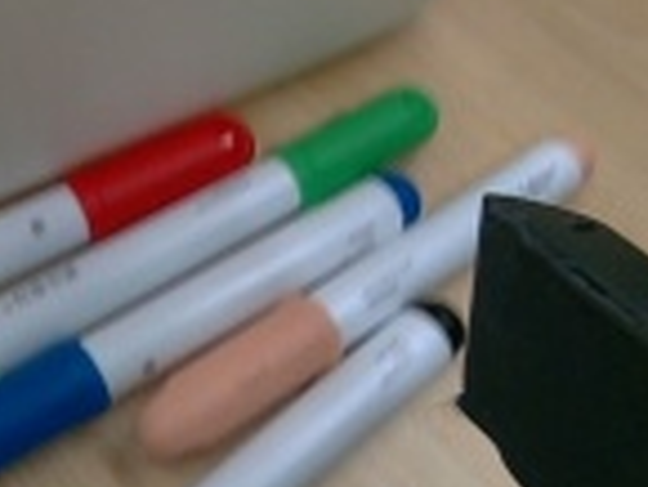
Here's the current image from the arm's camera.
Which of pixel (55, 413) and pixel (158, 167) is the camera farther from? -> pixel (158, 167)
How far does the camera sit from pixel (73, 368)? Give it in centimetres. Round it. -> 19
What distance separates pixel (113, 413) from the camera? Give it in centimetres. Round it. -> 20
